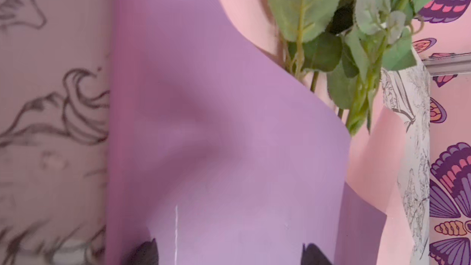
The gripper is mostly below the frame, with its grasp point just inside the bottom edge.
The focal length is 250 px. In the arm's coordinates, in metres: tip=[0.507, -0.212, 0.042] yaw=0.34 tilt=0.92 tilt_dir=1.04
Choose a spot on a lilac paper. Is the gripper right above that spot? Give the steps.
Lilac paper: pixel (274, 150)
Spot straight below the gripper: (185, 240)
Offset right in the image ≈ 0.056 m
Offset up in the image ≈ 0.034 m
Image right, in the arm's axes = (cos(yaw), sin(yaw)) = (cos(0.34), sin(0.34)) = (0.943, 0.333)
Image up, in the arm's axes = (-sin(yaw), cos(yaw)) = (-0.333, 0.943)
Move = offset right × image right + offset up × image up = 0.056 × (0.943, 0.333) + 0.034 × (-0.333, 0.943) = (0.041, 0.051) m
Goal = tip + move = (0.507, -0.212) + (0.041, 0.051) = (0.548, -0.161) m
Length of the move = √(0.041² + 0.051²) = 0.065 m
Lined up (within 0.02 m)? 0.065 ≥ 0.02, so no
